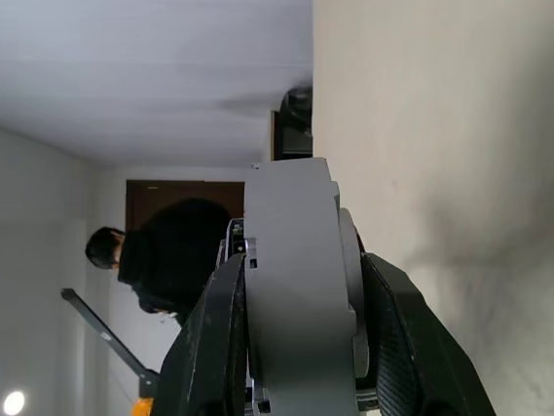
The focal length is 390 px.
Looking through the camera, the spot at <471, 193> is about 19.0 cm away.
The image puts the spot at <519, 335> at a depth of 15.3 cm.
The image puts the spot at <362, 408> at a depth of 8.4 cm.
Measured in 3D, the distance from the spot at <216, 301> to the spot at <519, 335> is 13.6 cm.
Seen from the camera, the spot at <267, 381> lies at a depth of 7.9 cm.
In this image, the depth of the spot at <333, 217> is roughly 8.9 cm.
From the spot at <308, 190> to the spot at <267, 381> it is 4.4 cm.
